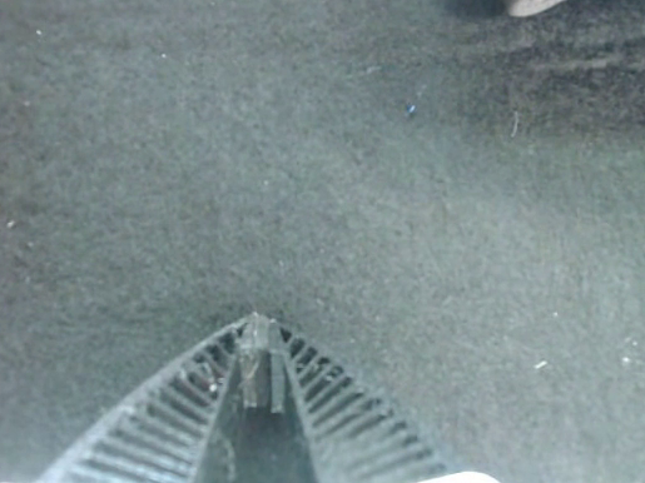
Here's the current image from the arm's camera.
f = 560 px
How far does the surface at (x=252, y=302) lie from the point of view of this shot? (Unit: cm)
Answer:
13.5
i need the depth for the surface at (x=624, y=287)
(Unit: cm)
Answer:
14.0
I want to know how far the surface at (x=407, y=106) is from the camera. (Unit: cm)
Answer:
14.7
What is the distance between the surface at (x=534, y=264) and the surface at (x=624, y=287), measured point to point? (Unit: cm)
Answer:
2.3
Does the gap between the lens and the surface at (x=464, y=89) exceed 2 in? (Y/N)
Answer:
Y
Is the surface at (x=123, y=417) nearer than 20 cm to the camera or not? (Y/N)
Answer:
Y
